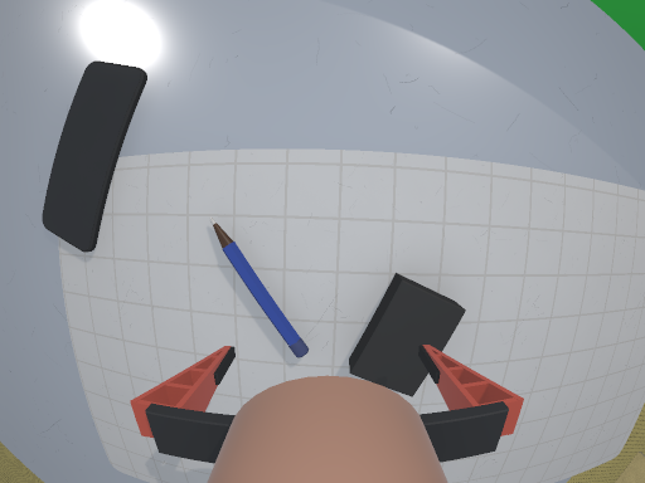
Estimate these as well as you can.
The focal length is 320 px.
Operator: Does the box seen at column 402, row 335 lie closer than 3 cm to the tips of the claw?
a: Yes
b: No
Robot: b
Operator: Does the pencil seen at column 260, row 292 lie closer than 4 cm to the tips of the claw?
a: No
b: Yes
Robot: a
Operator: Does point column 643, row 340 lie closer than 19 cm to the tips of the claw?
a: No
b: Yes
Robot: a
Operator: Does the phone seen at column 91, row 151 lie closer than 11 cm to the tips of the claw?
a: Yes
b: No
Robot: b
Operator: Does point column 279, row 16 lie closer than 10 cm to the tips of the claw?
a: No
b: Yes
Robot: a
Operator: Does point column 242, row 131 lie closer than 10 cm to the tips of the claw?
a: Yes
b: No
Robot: b
